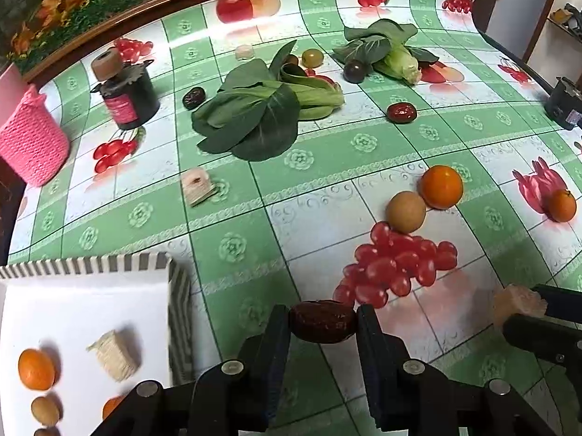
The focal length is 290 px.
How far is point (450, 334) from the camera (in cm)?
16.5
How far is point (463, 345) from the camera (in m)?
0.162
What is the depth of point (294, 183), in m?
0.214
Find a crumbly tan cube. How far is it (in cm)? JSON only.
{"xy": [115, 354], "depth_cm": 12.5}
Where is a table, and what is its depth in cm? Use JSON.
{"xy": [261, 230], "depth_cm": 19.5}
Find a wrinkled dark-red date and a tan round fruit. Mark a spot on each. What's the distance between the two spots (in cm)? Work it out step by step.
Wrinkled dark-red date: pixel (322, 327), depth ~ 11.0 cm
Tan round fruit: pixel (405, 211), depth ~ 18.0 cm
Gap in the image plane ~ 7.5 cm
Depth gap = 18.0 - 11.0 = 7.0 cm
Straight-line distance = sqrt(gap in the image plane**2 + depth gap**2) = sqrt(7.5**2 + 7.0**2) = 10.3 cm
